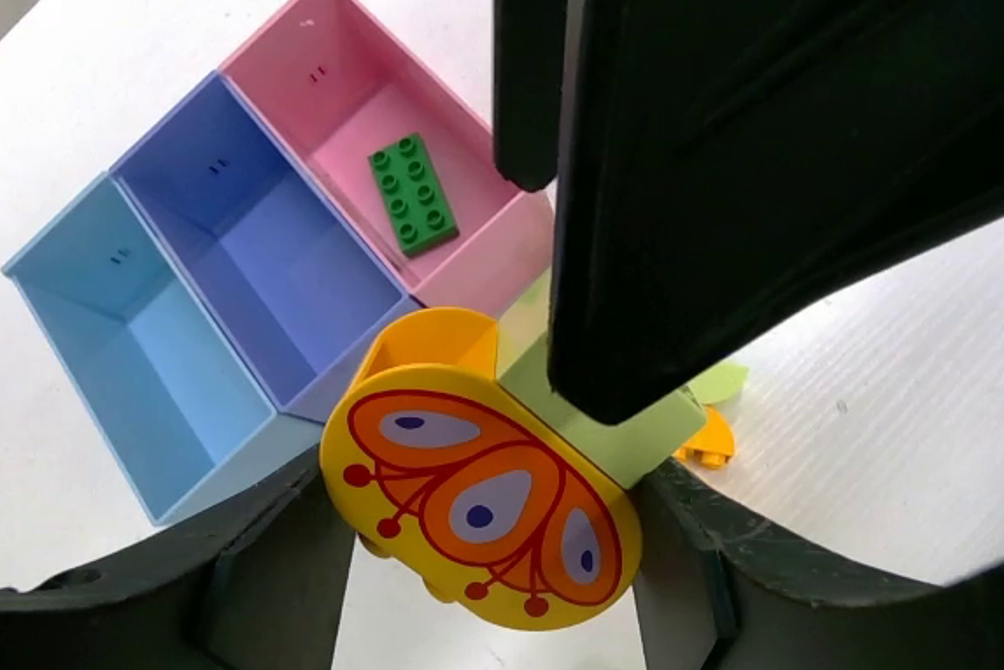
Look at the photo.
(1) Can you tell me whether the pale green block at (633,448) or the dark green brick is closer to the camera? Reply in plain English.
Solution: The pale green block.
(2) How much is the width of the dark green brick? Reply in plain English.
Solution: Somewhere near 30 mm.
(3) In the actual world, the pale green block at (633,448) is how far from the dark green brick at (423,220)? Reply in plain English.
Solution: approx 271 mm
